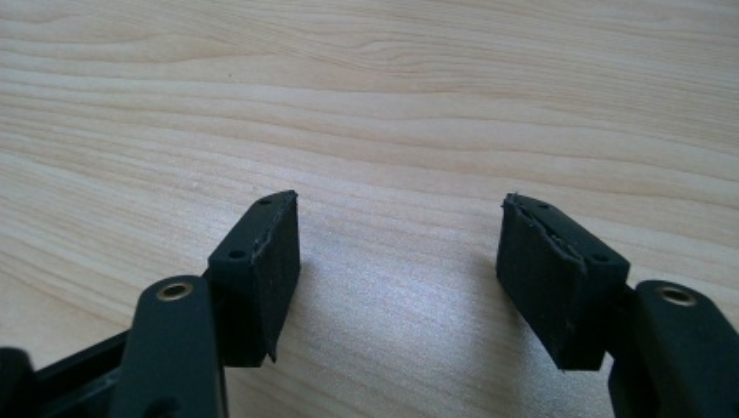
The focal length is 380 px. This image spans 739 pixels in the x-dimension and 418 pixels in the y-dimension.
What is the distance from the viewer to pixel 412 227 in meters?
0.117

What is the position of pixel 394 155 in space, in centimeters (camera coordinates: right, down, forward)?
(0.9, -1.9, 13.3)

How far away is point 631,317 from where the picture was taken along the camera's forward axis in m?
0.064

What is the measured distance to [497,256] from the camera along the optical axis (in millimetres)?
108

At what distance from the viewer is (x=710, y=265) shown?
0.110 m

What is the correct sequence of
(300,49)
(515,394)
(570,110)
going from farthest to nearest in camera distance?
(300,49), (570,110), (515,394)

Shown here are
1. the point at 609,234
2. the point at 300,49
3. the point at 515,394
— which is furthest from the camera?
the point at 300,49

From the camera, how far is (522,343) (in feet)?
0.317

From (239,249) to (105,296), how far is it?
0.206 ft

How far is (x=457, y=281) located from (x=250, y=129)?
0.092 metres

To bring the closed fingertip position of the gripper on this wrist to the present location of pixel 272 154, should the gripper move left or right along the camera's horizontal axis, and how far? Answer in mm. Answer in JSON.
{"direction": "left", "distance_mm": 43}

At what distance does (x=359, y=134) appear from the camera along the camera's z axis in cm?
13.9

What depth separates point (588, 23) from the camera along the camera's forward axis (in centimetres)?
18.7

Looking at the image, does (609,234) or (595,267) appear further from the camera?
(609,234)

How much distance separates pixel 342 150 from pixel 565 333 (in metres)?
0.090

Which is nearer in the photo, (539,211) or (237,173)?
(539,211)

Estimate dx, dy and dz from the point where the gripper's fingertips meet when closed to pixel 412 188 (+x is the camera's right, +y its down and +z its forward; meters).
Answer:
(0.006, -0.015, 0.013)

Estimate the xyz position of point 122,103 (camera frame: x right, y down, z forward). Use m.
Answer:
(-0.097, -0.042, 0.148)

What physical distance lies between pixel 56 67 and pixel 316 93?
0.114 metres

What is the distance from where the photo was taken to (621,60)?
169mm

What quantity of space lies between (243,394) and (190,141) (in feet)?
0.296

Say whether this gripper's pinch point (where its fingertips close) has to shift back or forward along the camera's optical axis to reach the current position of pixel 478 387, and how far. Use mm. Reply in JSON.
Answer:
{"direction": "back", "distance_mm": 22}

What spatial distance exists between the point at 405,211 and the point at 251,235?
2.32 inches

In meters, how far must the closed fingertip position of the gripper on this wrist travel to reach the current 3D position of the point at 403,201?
0.015

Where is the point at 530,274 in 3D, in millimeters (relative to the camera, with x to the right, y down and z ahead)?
(36, 14, 83)

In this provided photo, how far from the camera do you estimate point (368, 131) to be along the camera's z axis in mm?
141

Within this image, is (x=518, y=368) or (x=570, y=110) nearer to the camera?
(x=518, y=368)
